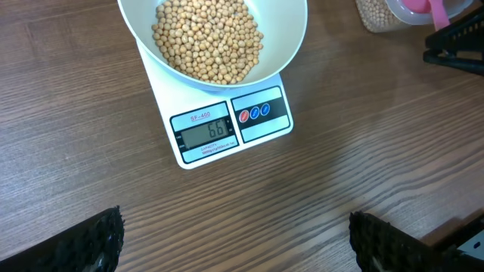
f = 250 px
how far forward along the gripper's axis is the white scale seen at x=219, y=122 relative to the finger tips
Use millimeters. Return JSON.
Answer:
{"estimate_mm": 193}
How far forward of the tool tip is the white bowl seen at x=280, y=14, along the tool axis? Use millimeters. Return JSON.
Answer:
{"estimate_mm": 227}
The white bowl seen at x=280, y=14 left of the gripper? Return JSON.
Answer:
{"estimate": false}
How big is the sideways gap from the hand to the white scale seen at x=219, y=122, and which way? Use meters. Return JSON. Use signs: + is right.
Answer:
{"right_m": -0.027}
